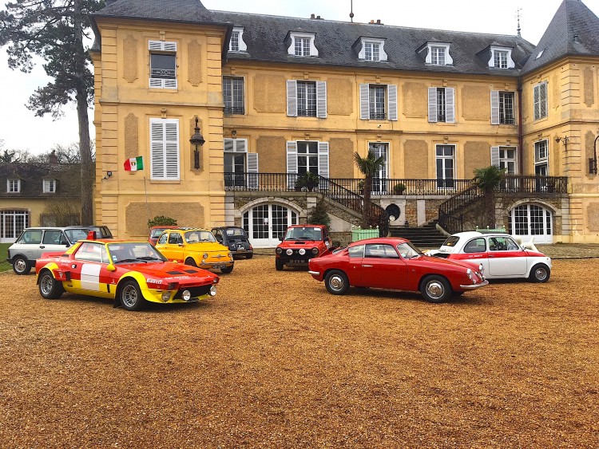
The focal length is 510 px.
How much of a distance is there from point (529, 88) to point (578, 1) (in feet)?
18.3

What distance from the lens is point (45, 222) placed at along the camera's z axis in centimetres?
4531

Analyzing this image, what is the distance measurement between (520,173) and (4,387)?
1214 inches

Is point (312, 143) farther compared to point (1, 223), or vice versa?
point (1, 223)

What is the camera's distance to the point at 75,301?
1051 centimetres

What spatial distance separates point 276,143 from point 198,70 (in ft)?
22.7

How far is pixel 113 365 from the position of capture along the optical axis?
5.81 meters

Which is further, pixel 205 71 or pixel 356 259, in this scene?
pixel 205 71

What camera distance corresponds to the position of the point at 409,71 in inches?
1167

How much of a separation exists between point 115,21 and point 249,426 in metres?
21.8

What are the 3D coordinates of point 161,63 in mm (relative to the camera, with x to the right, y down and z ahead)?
(-6065, -7102, 22641)

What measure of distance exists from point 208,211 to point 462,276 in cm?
1471

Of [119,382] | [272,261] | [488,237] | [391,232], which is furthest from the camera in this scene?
[391,232]

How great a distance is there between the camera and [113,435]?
13.2ft

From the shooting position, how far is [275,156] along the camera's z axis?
93.4 ft

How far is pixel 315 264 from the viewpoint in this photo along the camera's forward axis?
456 inches

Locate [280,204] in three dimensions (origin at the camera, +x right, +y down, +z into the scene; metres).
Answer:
(-0.90, -0.95, 24.56)

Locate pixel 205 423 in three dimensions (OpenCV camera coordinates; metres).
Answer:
(-0.77, 1.64, 4.23)

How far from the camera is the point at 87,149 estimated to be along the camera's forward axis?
1259 inches

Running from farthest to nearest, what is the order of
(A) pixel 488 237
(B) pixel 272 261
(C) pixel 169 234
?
1. (B) pixel 272 261
2. (C) pixel 169 234
3. (A) pixel 488 237

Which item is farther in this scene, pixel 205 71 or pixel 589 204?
pixel 589 204

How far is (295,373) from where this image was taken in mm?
5543

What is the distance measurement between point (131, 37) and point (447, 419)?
2209cm
